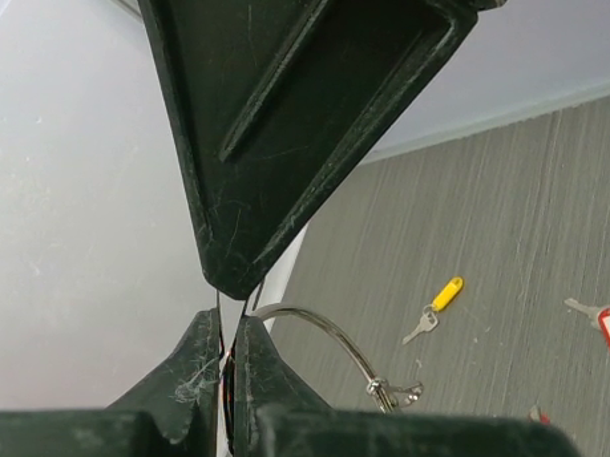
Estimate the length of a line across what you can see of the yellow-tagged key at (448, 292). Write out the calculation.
Actual size ≈ 4.9 cm
Opposite edges: (434, 309), (462, 277)
Size in pixels = sqrt((462 - 434)^2 + (309 - 277)^2) = 43 px
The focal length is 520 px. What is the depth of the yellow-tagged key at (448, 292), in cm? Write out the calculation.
Depth = focal length * actual size / size in pixels = 520 * 4.9 / 43 = 59.3 cm
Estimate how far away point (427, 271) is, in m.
0.656
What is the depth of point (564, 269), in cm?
51.6
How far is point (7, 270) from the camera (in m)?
0.687
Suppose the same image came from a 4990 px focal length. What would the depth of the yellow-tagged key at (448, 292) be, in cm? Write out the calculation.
Depth = focal length * actual size / size in pixels = 4990 * 4.9 / 43 = 568.6 cm
